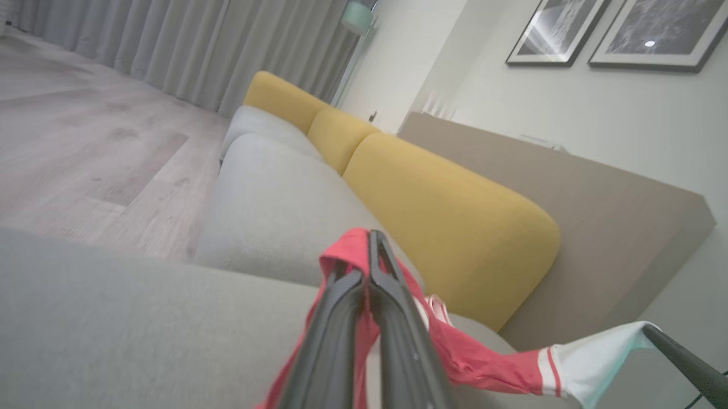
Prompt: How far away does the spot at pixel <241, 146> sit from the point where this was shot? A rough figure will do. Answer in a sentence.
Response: That's 1185 millimeters.

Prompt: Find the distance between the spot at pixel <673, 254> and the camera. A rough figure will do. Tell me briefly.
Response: 712 millimeters from the camera.

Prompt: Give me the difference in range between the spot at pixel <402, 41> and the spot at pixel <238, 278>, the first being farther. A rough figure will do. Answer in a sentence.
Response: Depth difference is 1940 millimeters.

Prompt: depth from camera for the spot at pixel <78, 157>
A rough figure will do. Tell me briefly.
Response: About 1080 millimeters.

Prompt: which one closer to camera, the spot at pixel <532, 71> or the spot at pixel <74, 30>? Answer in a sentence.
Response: The spot at pixel <532, 71> is the nearer one.

